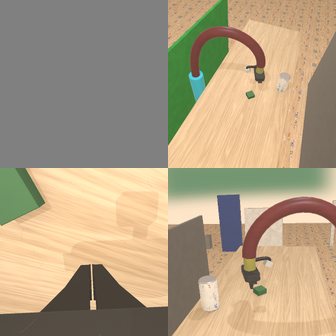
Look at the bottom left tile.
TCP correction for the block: 7 cm to the left / 5 cm up
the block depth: 12 cm
